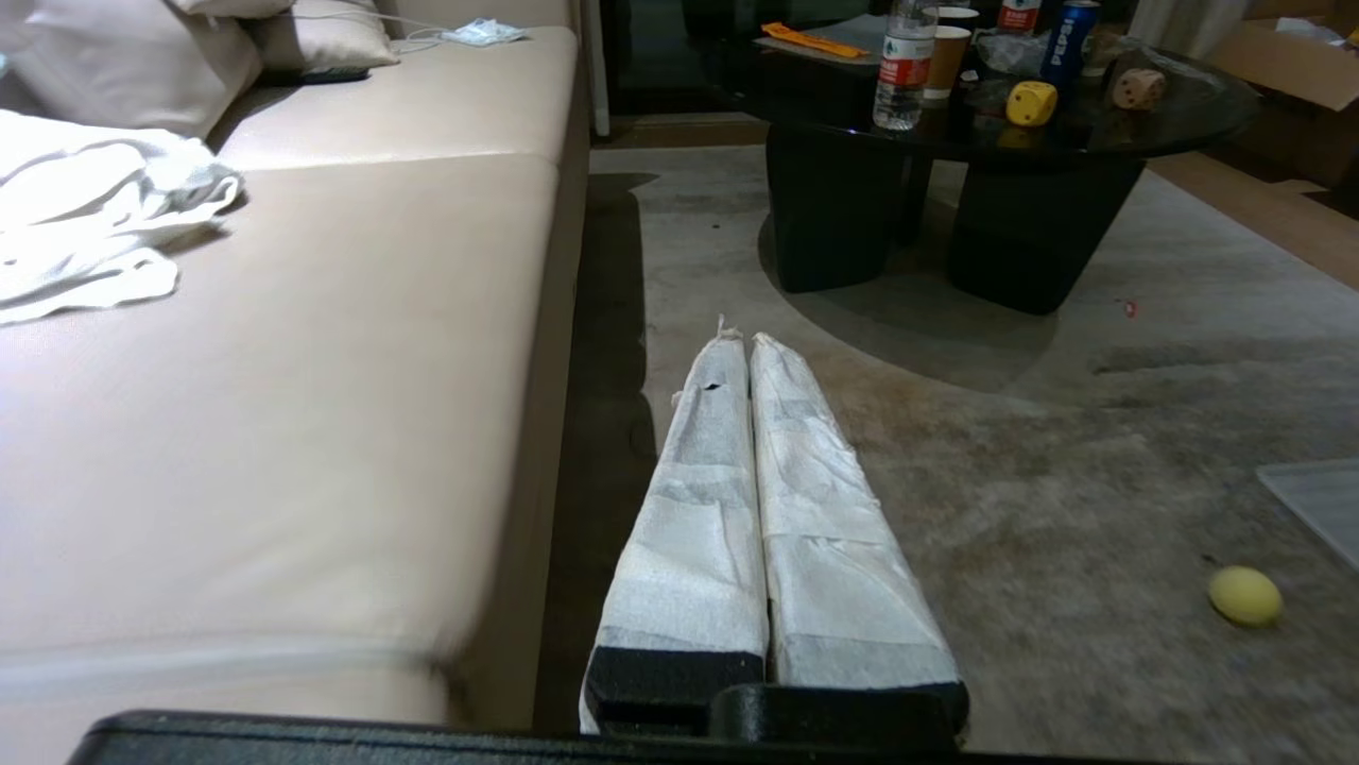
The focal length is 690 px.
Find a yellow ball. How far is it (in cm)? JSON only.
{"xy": [1243, 593], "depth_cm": 82.1}
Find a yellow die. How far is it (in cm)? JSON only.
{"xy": [1031, 104], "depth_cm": 96.9}
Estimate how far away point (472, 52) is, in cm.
136.9
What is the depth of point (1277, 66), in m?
1.957
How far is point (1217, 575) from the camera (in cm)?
89.9
